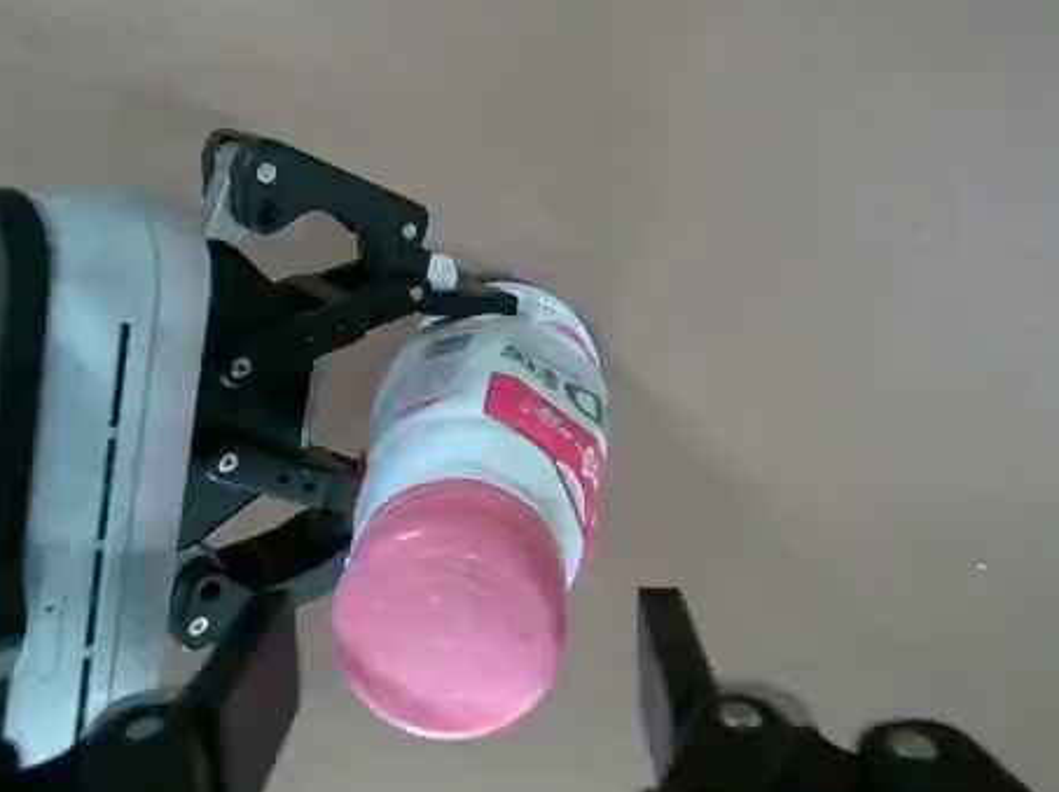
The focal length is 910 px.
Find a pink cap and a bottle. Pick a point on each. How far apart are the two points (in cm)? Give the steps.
Pink cap: pixel (450, 606), depth ≈ 13.9 cm
Bottle: pixel (475, 517), depth ≈ 14.7 cm
Difference across the image ≈ 1.2 cm
Depth difference = 14.7 - 13.9 = 0.8 cm
Straight-line distance = sqrt(difference across the image^2 + depth difference^2) = sqrt(1.2^2 + 0.8^2) = 1.4 cm
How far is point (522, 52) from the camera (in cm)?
32.2
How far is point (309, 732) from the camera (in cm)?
36.8
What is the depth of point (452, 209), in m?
0.33
